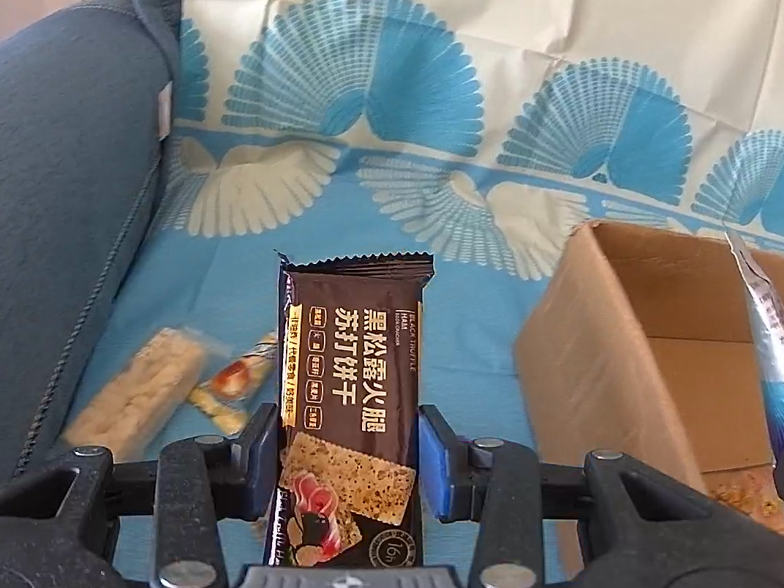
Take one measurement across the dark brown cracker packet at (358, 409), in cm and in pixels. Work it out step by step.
Actual size ≈ 3.7 cm
Edge pixels: (280, 406), (416, 412)
Size in pixels = √((416 − 280)² + (412 − 406)²) = 136 px
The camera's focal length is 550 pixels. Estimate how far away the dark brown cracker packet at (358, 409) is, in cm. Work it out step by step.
Depth = focal length × actual size / size in pixels = 550 × 3.7 / 136 = 15.0 cm
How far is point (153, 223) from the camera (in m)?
0.487
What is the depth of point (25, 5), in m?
0.619
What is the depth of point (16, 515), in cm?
7.1
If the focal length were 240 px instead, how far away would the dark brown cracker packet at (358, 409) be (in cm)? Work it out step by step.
Depth = focal length × actual size / size in pixels = 240 × 3.7 / 136 = 6.5 cm
